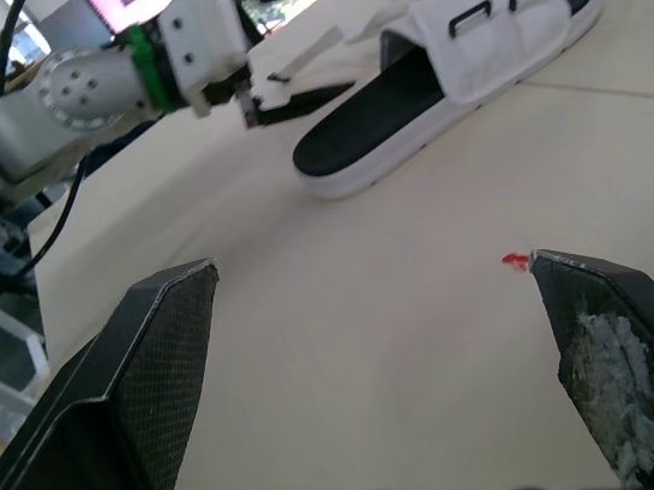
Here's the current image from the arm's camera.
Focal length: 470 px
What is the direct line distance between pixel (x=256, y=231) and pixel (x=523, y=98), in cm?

Straight line: 20.3 cm.

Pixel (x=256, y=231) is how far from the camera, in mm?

Pixel (x=256, y=231) sits about 344 mm away.

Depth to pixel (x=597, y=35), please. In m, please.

Close to 0.306 m.

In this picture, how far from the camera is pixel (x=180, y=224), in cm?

I'd say 41.2 cm.

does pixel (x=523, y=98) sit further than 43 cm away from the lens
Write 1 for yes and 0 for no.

0

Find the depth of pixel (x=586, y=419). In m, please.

The camera is 0.081 m from pixel (x=586, y=419).

